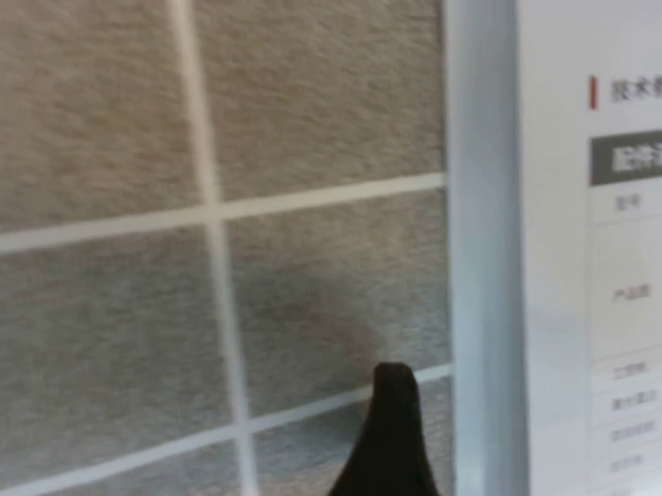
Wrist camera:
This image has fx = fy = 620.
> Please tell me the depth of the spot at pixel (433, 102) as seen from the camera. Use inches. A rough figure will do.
5 inches
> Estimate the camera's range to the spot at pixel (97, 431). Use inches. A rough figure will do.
4 inches
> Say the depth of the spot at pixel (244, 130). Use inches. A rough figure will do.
4 inches
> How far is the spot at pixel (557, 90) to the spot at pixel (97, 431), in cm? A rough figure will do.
11 centimetres
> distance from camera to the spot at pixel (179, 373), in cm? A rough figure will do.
11 centimetres
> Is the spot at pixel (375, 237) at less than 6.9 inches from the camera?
yes
